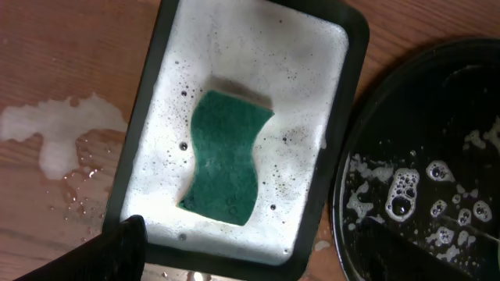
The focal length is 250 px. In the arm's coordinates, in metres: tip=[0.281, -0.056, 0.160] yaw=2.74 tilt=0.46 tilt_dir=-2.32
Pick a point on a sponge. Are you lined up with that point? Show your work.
Sponge: at (227, 157)
Where the gripper would land: (225, 173)
Error right in the picture ≈ 0.001 m
Error up in the picture ≈ 0.015 m
Picture right, in the arm's axes = (cos(yaw), sin(yaw)) = (cos(2.74), sin(2.74)) = (-0.920, 0.391)
Picture up, in the arm's axes = (-sin(yaw), cos(yaw)) = (-0.391, -0.920)
Move = error right · picture right + error up · picture up = 0.001 · (-0.920, 0.391) + 0.015 · (-0.391, -0.920) = (-0.007, -0.013) m
New position = tip + move = (0.281, -0.056) + (-0.007, -0.013) = (0.274, -0.069) m
Distance to move = √((-0.007)² + (-0.013)²) = 0.015 m
Lined up (within 0.02 m)? 0.015 < 0.02, so yes
